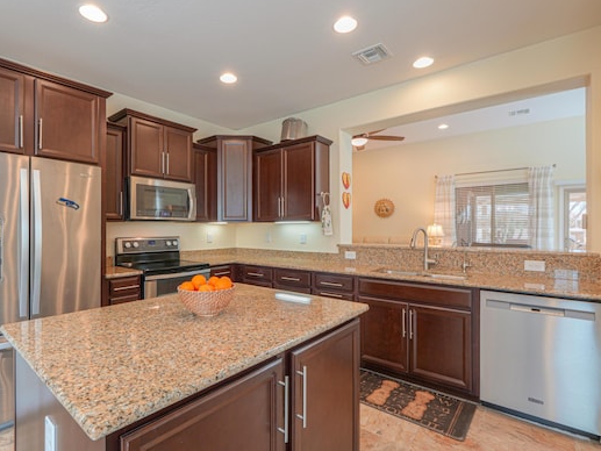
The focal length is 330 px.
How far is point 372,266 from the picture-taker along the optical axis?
11.5ft

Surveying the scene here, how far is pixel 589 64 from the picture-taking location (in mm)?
2550

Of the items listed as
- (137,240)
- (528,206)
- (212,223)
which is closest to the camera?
(137,240)

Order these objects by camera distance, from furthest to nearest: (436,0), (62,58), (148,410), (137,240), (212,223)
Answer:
1. (212,223)
2. (137,240)
3. (62,58)
4. (436,0)
5. (148,410)

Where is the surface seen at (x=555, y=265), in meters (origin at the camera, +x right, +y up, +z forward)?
(1.95, -0.31, 2.73)

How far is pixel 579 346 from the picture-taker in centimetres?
216

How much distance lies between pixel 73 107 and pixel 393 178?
5992mm

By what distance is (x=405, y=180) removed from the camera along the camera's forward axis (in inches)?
276

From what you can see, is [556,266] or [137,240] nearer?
[556,266]

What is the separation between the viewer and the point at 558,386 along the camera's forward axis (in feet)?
7.32

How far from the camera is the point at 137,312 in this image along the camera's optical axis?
1.56 m

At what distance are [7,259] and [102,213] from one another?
72 centimetres

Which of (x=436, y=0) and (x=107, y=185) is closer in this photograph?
(x=436, y=0)

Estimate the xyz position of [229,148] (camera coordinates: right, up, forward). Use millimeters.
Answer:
(-868, 934, 3953)

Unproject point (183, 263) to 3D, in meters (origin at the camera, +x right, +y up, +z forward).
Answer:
(-1.25, -0.40, 3.43)

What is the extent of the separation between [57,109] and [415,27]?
265 cm

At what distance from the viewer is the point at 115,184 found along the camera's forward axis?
3016 mm

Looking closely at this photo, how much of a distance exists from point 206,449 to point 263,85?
3070 millimetres

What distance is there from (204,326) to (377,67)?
265 cm

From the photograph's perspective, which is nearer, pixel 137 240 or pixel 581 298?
pixel 581 298

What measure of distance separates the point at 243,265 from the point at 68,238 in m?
1.92

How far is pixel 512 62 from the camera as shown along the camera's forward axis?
2819 mm

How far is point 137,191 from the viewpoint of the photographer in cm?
309
